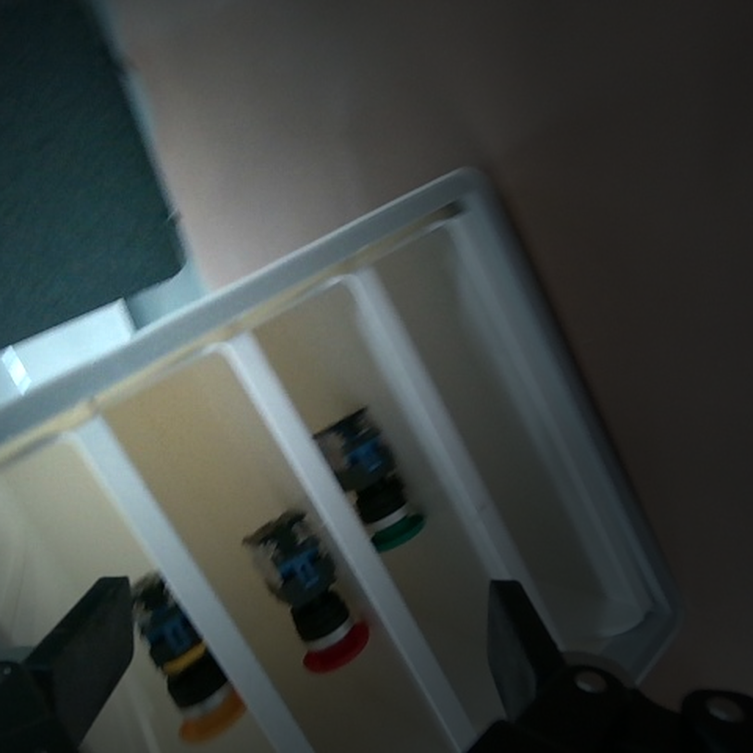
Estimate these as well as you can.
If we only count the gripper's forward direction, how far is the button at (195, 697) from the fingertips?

10.7 centimeters

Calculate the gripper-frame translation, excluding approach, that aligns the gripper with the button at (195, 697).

Left 6.1 centimeters; down 9.2 centimeters

